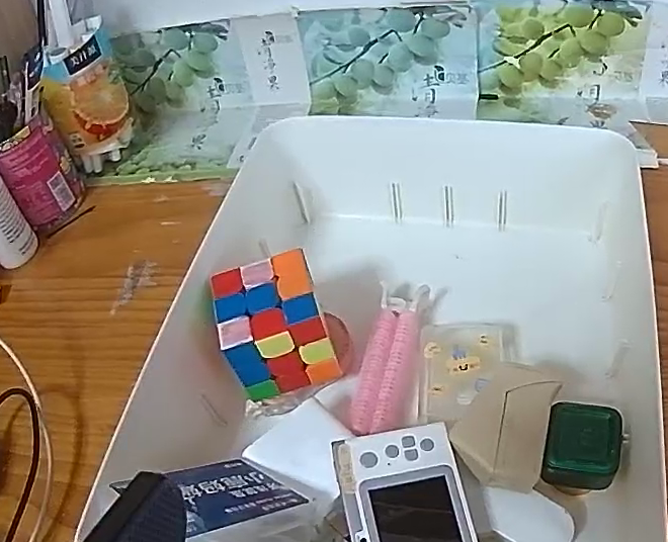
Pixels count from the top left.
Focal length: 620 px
**how far away is the spot at column 84, row 173 from the camera in this shot
(A) 33.3 cm
(B) 57.9 cm**
(B) 57.9 cm

**Is the spot at column 381, row 520 set back farther from the camera than the spot at column 253, row 110?
(A) No
(B) Yes**
(A) No

**At what distance from the camera does the spot at column 365, row 61 appear?
(A) 54.6 cm
(B) 28.4 cm
(C) 14.8 cm**
(A) 54.6 cm

